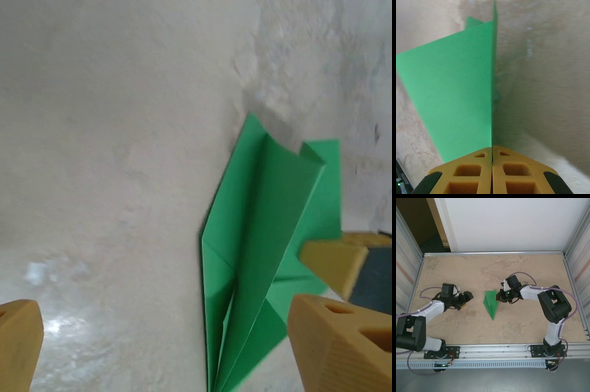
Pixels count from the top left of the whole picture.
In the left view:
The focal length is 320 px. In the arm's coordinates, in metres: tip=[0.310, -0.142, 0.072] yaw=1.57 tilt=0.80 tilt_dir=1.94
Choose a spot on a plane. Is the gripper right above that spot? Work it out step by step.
Plane: at (261, 261)
Where the gripper would land: (67, 256)
Offset right in the picture: about 0.111 m
Offset up in the picture: about -0.026 m
Picture right, in the arm's axes = (cos(yaw), sin(yaw)) = (cos(1.57), sin(1.57)) = (0.001, 1.000)
Picture up, in the arm's axes = (-sin(yaw), cos(yaw)) = (-1.000, 0.001)
Move = offset right * picture right + offset up * picture up = 0.111 * (0.001, 1.000) + (-0.026) * (-1.000, 0.001) = (0.026, 0.111) m
Goal = tip + move = (0.310, -0.142) + (0.026, 0.111) = (0.336, -0.031) m
Length of the move = sqrt(0.026^2 + 0.111^2) = 0.114 m
Lined up (within 0.02 m)? 0.114 >= 0.02, so no
